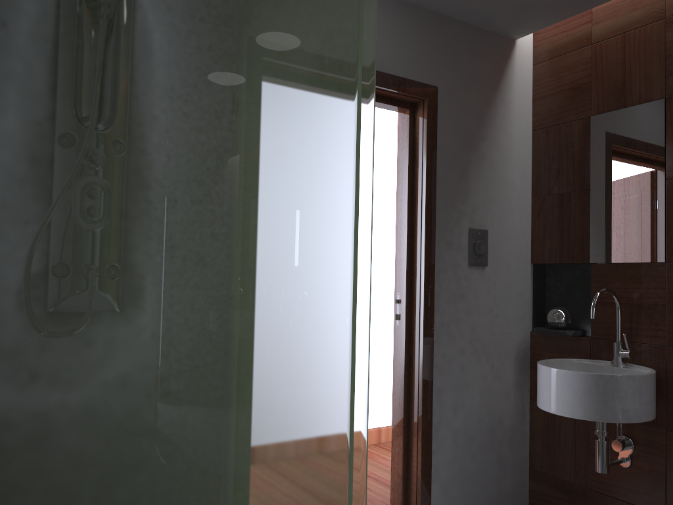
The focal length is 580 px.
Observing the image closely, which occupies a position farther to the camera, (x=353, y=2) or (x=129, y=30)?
(x=353, y=2)

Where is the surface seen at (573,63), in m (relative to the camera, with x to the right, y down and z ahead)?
(1.06, -0.85, 2.61)

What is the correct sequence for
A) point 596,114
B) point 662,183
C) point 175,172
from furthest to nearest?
point 596,114 → point 662,183 → point 175,172

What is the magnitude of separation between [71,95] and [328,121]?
20.4 inches

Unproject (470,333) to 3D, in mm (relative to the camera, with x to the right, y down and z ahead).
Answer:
(585, 353, 2537)

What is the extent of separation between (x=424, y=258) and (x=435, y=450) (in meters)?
0.79

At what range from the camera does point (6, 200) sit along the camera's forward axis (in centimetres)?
94

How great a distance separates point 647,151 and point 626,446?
1169 mm

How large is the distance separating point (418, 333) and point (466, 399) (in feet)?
1.27

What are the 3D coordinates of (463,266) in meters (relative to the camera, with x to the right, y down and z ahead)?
(0.55, 0.06, 2.52)

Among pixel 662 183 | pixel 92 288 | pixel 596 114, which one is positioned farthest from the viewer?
pixel 596 114

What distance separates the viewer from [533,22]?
2.56m

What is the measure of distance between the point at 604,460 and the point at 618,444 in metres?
0.12

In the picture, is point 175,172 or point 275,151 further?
point 275,151

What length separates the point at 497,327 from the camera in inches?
103

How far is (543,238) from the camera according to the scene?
271cm

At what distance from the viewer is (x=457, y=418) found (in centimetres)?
248

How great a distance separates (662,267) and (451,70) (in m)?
1.17

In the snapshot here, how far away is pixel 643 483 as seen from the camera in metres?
2.27

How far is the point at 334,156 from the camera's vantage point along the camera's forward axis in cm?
128

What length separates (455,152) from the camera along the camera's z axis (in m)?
2.51

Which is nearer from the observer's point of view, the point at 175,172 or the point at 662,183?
the point at 175,172

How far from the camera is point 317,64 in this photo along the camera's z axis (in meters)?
1.27
